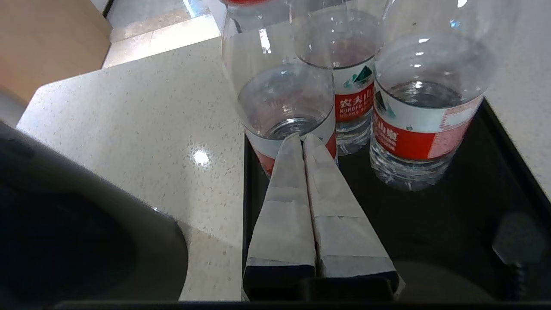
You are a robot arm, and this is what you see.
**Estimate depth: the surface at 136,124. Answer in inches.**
15.6 in.

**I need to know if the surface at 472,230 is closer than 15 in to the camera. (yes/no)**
Yes.

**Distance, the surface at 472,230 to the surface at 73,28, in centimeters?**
271.4 cm.

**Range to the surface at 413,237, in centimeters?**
22.8 cm.

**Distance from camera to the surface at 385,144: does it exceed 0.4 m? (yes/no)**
No.

